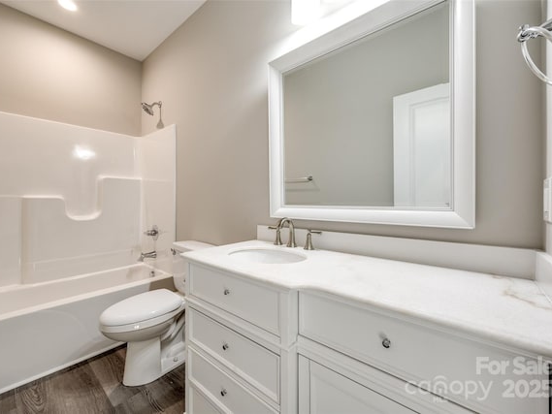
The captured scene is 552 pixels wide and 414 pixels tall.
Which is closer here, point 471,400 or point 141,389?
point 471,400

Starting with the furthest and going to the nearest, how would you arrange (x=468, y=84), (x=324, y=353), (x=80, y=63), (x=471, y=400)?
(x=80, y=63)
(x=468, y=84)
(x=324, y=353)
(x=471, y=400)

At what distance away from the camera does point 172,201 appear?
2.23 meters

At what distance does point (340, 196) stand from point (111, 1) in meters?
2.30

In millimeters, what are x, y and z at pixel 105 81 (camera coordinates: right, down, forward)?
(-1756, -1282, 2403)

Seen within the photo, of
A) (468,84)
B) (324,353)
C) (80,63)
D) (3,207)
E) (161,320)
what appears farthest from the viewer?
(80,63)

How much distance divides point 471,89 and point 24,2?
120 inches

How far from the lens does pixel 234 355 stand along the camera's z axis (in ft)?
3.06

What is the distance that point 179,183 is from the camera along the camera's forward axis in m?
2.16

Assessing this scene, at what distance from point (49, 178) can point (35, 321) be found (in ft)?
3.91

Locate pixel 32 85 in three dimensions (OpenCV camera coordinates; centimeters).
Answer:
(-208, -103, 197)

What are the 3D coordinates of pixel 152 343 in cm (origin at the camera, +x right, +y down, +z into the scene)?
(-81, 89, 154)

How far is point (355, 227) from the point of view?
114 centimetres

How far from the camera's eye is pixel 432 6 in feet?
3.03

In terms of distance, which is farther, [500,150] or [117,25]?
[117,25]

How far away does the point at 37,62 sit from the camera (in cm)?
199

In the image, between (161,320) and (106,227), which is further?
(106,227)

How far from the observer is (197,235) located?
1.99m

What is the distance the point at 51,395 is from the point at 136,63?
301cm

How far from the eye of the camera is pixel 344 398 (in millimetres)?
685

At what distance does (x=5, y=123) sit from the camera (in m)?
1.81

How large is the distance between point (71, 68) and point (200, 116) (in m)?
1.44

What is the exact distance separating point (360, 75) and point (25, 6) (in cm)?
269
